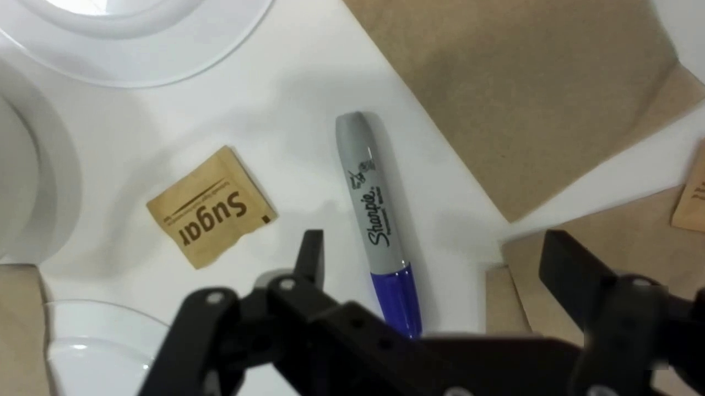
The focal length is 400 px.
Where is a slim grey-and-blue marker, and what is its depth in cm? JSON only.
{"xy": [377, 220], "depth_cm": 21.3}
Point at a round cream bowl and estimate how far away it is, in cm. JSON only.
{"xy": [14, 176], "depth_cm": 19.2}
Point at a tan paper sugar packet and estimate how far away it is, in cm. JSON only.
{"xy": [212, 208], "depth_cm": 22.5}
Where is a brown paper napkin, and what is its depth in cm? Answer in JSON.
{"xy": [518, 99], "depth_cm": 20.1}
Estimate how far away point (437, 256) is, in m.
0.23
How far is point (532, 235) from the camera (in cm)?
22.1
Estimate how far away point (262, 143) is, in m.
0.22
